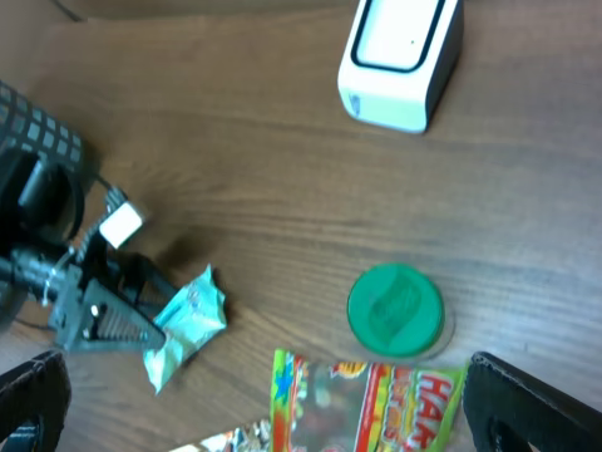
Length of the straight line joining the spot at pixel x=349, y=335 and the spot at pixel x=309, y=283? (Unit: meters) 0.065
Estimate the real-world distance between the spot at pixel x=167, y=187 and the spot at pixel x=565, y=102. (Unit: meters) 0.443
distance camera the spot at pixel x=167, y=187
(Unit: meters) 0.537
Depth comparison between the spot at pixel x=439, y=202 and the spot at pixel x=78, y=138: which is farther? spot at pixel x=78, y=138
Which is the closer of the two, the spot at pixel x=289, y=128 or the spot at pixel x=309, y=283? spot at pixel x=309, y=283
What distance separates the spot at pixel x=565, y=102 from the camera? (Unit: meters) 0.365
